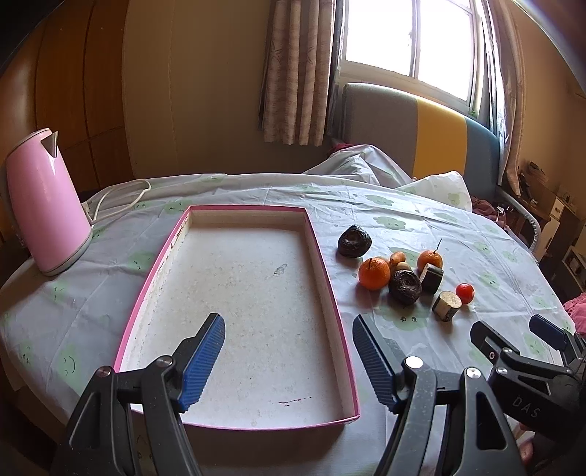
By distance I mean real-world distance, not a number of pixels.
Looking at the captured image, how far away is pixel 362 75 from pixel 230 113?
793mm

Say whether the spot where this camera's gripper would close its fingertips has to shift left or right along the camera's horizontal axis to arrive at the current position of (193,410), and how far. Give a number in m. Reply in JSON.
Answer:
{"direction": "left", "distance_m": 0.075}

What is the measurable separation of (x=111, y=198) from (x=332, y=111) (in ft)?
3.63

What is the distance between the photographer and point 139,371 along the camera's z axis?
0.217 feet

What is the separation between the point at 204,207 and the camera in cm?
33.3

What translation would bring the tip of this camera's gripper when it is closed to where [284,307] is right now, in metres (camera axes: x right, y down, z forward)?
(-0.003, 0.019, 0.101)

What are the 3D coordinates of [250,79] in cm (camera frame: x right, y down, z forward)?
(-21.0, -98.9, 96.5)

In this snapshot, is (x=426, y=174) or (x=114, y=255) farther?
(x=426, y=174)

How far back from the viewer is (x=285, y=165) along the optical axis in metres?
1.27

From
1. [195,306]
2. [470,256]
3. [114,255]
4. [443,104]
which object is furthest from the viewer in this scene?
[443,104]

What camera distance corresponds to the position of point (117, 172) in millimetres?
1180

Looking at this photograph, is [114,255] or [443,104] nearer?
[114,255]

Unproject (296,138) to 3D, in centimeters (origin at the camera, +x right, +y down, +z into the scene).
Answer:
(4.2, -59.1, 102.4)

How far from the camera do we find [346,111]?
0.92 metres

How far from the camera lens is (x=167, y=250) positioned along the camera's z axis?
25.4cm

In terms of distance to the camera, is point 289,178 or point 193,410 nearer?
point 193,410

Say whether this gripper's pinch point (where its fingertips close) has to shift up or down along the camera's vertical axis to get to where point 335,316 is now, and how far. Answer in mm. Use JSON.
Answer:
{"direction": "down", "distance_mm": 20}

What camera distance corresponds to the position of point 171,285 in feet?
0.78

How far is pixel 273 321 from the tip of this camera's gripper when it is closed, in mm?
92

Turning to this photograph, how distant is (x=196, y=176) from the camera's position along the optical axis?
48.3 cm

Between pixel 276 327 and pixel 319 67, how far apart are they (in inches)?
44.36

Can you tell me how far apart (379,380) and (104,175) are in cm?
168.2

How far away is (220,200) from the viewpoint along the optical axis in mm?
405

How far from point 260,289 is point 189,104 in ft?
4.57

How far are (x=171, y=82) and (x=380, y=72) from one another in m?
1.25

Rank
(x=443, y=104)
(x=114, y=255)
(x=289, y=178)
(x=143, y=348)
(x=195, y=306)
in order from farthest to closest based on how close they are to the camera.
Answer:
(x=443, y=104)
(x=289, y=178)
(x=114, y=255)
(x=195, y=306)
(x=143, y=348)

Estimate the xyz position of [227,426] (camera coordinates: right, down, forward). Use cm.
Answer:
(-4.6, 13.0, 13.1)
